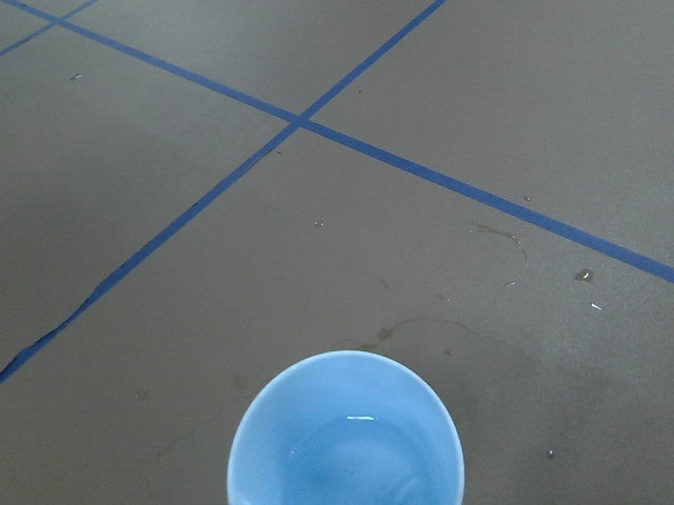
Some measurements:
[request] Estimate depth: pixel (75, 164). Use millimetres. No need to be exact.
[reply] 409 mm
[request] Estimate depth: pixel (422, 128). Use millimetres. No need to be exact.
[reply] 376 mm
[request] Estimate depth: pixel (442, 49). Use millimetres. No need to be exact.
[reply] 436 mm
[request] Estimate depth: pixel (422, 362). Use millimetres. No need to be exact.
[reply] 262 mm
